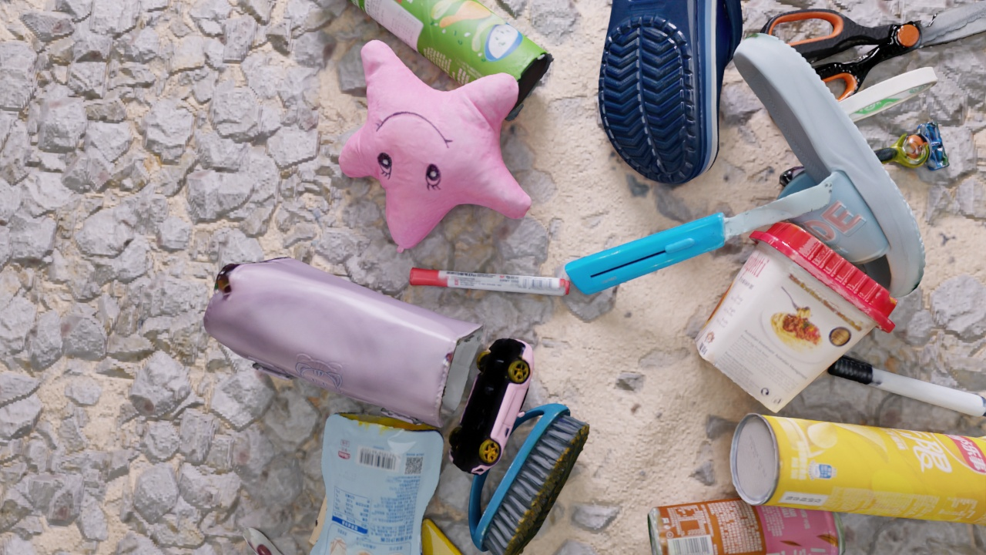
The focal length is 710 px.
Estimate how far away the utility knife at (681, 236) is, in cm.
57.7
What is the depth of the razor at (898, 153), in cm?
61.5
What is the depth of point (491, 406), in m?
0.596
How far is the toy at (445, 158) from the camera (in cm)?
61.9
